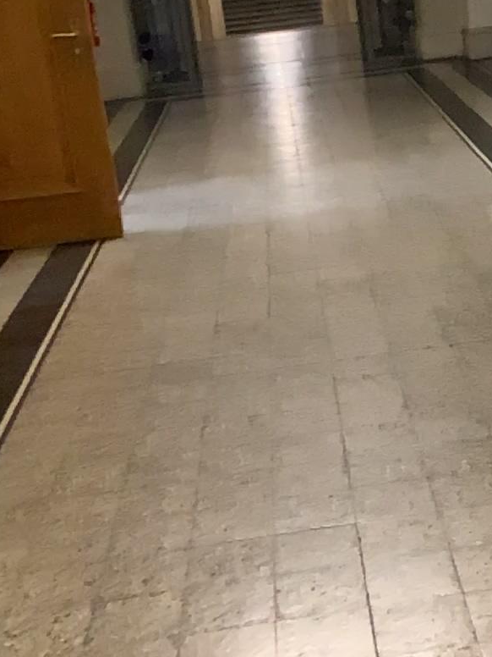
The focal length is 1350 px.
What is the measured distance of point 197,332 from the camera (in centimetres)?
493

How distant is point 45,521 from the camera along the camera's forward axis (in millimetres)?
3540

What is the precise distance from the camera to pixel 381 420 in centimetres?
389

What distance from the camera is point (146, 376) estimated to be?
453cm

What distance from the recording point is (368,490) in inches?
135
